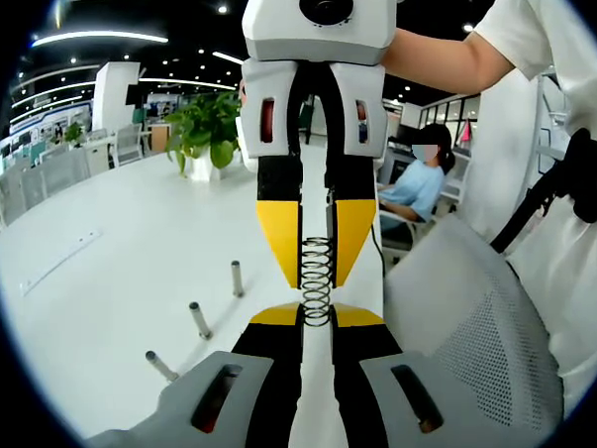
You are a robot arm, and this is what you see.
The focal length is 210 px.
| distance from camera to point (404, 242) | 117.1 cm. |
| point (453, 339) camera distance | 16.4 cm. |
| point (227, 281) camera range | 29.7 cm. |
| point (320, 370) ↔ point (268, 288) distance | 14.2 cm. |
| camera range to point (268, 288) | 29.8 cm. |
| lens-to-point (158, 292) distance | 24.6 cm. |
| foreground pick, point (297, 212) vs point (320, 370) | Point (297, 212). |
